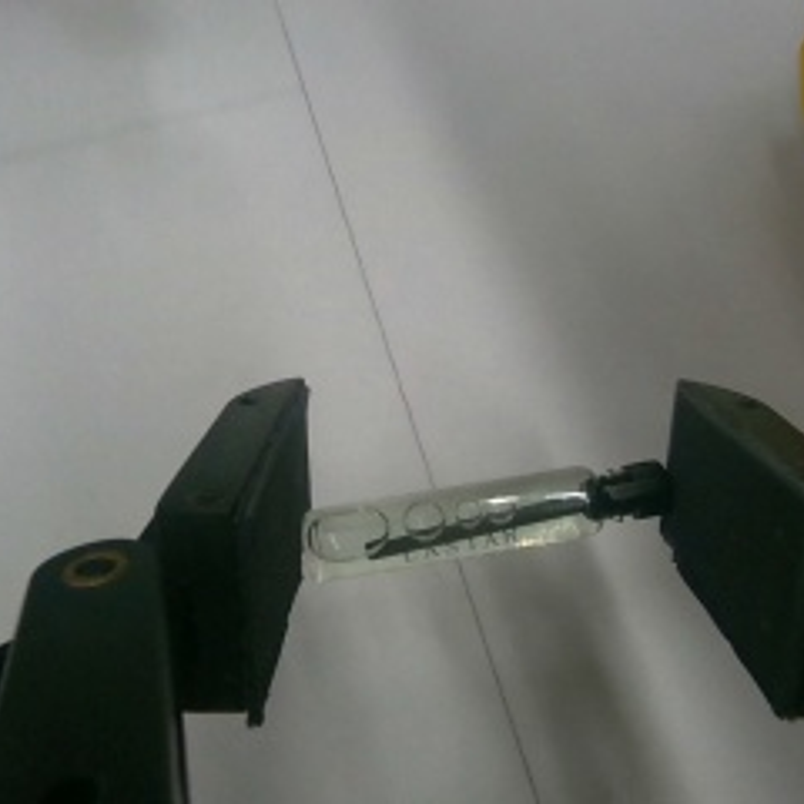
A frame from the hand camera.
Measured end to end, the vial at 403,530 is approximately 3 cm.
